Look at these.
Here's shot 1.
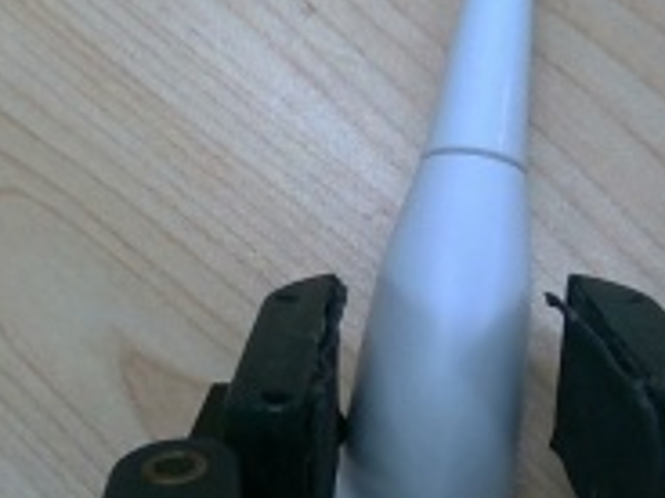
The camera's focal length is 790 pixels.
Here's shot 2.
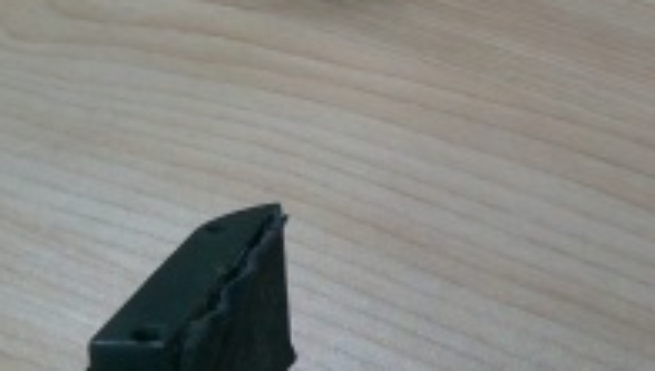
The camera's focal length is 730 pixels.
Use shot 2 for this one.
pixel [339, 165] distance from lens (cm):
18.3
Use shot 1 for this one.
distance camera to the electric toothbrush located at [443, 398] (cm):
8.8
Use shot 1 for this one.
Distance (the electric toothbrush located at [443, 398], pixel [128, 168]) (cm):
7.8
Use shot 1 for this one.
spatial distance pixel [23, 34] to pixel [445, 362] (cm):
10.7
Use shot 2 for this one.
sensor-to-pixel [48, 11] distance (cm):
24.0
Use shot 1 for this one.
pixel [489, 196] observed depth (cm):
9.5
